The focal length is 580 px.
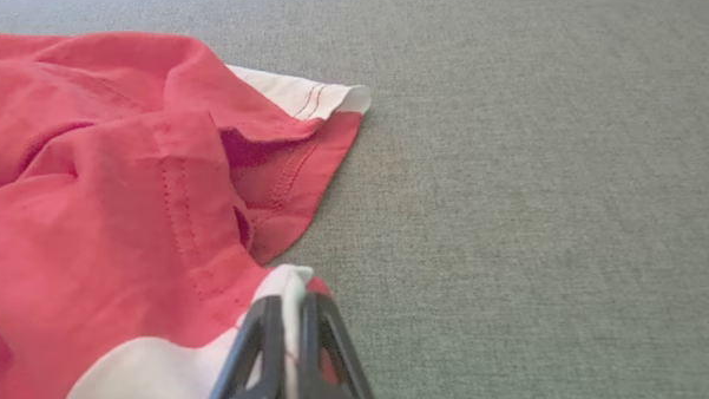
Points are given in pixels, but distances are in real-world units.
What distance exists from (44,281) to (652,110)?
0.750 feet

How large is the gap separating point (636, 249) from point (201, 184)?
0.446 ft

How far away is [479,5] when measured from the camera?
12.75 inches

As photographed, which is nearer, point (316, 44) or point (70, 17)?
point (316, 44)

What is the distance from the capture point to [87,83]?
0.20 m

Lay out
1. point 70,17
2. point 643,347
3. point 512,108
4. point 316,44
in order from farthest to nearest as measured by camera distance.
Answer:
point 70,17 → point 316,44 → point 512,108 → point 643,347

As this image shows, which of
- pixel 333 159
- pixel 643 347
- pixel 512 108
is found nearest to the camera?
pixel 643 347

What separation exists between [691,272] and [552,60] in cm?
12.2

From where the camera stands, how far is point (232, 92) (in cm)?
21.9

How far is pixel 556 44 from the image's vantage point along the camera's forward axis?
286 mm

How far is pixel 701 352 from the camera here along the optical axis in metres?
0.17

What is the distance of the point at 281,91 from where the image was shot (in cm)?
23.9

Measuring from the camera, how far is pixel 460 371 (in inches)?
6.30

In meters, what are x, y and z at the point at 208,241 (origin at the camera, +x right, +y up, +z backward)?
(-0.036, -0.010, -0.141)

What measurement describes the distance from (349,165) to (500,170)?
0.176ft

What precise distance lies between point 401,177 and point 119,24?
0.20 metres

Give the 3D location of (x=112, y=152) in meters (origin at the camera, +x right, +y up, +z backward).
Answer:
(-0.060, 0.012, -0.142)

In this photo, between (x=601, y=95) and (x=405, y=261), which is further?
(x=601, y=95)

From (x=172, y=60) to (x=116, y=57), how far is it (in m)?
0.02

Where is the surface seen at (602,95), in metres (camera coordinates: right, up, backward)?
(0.100, 0.041, -0.254)

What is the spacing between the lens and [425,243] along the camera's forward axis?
192mm

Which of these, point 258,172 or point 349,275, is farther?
point 258,172

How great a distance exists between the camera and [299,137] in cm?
21.5
